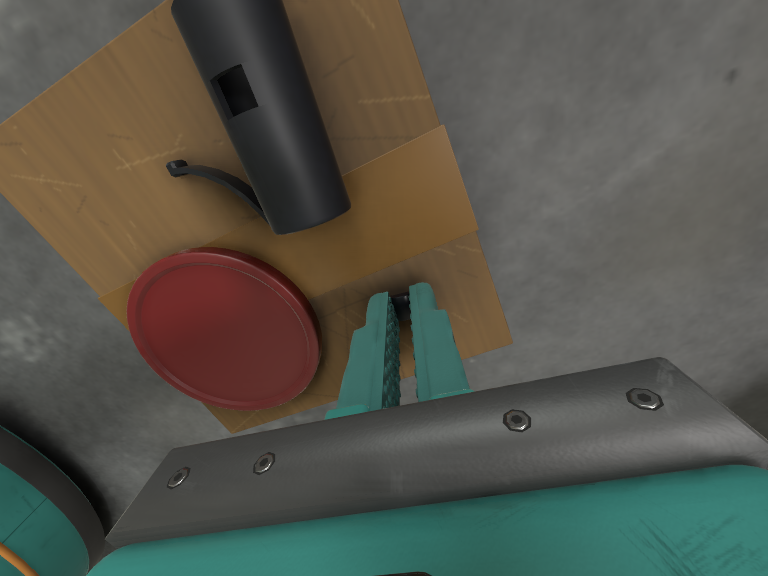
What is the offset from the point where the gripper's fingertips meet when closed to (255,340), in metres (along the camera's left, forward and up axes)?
(0.081, 0.013, -0.020)

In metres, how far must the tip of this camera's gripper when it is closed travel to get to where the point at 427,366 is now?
0.063

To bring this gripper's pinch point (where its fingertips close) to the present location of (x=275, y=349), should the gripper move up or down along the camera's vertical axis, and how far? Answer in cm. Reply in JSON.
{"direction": "down", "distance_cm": 2.6}

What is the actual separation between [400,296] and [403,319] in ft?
0.042

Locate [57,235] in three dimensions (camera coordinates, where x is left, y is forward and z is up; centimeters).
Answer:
(16.3, 15.1, 2.6)

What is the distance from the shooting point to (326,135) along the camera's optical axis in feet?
0.362

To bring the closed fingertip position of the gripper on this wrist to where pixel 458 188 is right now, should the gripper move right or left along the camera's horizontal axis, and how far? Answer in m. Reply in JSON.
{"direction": "right", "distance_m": 0.023}

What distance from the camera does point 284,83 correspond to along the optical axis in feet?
0.310

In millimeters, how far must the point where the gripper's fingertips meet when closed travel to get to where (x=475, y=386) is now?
234

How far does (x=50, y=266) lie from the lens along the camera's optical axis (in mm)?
294

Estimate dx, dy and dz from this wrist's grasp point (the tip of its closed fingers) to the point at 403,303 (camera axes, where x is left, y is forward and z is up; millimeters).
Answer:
(1, -6, 1)

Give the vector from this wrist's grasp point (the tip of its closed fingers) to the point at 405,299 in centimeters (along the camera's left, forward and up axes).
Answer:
(0.0, -0.6, 0.3)

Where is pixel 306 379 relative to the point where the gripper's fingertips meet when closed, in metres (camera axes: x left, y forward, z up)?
(0.055, 0.022, -0.044)

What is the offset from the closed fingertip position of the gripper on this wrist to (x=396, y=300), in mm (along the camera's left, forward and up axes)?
(4, -6, 3)

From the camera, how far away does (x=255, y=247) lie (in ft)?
0.489

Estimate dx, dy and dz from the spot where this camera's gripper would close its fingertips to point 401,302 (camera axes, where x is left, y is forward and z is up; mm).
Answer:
(1, -6, 2)

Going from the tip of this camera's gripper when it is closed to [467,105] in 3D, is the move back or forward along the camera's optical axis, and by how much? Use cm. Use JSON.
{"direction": "forward", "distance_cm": 7.1}

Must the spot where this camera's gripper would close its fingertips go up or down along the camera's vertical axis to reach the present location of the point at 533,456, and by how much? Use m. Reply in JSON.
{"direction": "down", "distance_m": 0.018}
